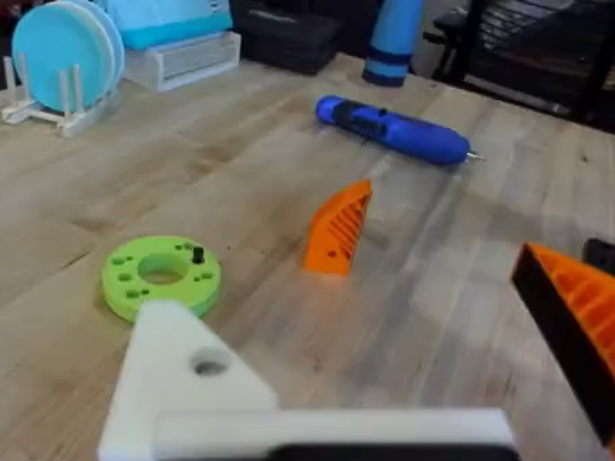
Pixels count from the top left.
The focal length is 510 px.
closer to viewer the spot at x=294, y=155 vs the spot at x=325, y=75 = The spot at x=294, y=155.
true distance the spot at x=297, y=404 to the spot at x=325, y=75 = 0.675 m.
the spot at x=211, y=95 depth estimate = 0.733 m.
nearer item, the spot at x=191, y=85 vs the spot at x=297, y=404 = The spot at x=297, y=404.
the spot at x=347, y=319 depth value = 0.411 m.
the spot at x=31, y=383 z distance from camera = 0.313 m.
